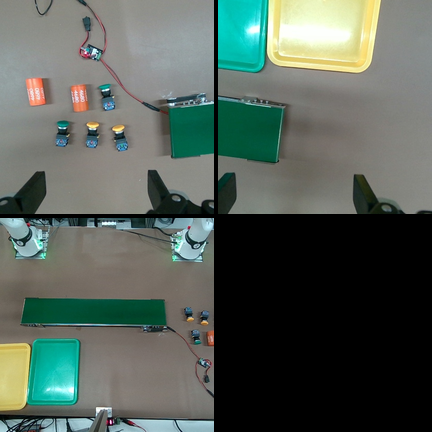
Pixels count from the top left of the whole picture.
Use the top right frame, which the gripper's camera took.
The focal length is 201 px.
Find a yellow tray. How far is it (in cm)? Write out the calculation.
Position in the image: (324, 23)
Edges: (268, 22), (376, 27)
Size in pixels = √((376 − 268)² + (27 − 22)²) = 108 px
Real size ≈ 26.3 cm
Depth = focal length × real size ÷ size in pixels = 201 × 26.3 ÷ 108 = 48.9 cm
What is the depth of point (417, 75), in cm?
54.4
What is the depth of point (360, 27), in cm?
51.2
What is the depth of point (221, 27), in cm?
50.9
